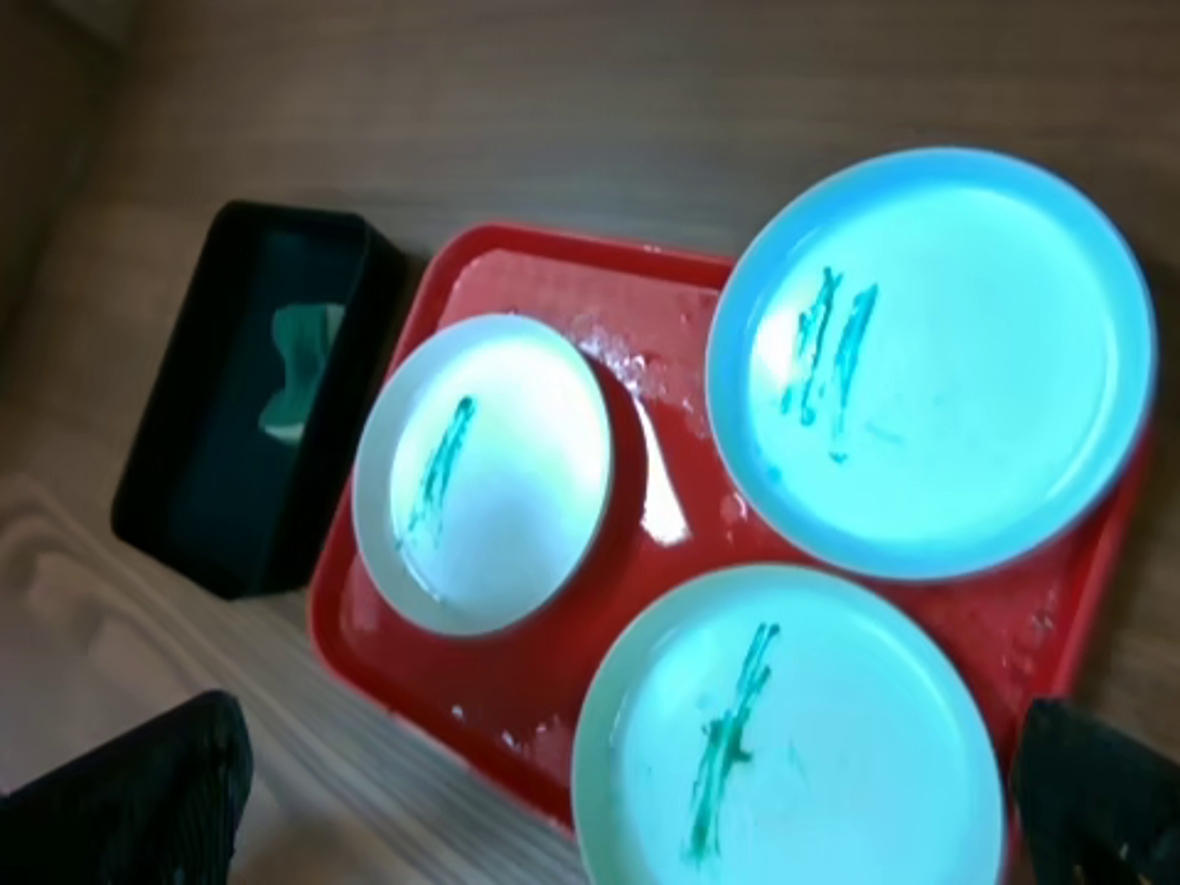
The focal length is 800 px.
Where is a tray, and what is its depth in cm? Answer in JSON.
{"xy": [487, 692], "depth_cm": 44.3}
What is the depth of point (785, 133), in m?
0.43
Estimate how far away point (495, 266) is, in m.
0.50
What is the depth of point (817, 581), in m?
0.36
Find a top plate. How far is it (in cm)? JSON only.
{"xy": [930, 355], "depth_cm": 35.2}
